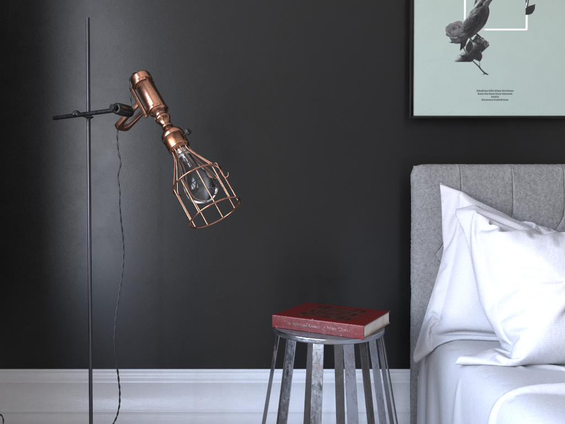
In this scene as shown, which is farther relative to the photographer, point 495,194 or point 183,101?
point 183,101

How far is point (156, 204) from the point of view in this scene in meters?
2.34

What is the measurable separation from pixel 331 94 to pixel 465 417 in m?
1.49

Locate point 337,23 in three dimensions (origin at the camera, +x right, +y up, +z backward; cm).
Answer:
(26, 94, -233)

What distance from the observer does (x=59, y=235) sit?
2.34 metres

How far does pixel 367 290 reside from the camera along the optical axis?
235 cm

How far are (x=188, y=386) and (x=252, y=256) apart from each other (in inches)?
27.2

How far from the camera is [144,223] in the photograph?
7.69 feet

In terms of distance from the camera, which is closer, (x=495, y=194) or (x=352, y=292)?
(x=495, y=194)

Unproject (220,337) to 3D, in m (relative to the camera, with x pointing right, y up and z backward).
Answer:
(-0.30, -0.56, -2.36)

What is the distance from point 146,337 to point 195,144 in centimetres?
96

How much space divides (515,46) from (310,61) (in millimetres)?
956

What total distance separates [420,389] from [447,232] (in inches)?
27.1

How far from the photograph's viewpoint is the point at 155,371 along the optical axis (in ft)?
7.71

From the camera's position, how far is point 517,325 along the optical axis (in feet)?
5.35

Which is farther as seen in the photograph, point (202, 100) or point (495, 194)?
point (202, 100)

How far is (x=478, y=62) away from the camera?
2.28 meters

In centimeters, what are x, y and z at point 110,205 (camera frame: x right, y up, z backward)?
(-82, 8, -234)

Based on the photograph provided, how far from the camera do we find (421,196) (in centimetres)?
219

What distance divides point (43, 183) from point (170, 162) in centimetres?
62

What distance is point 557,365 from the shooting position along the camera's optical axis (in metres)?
1.59
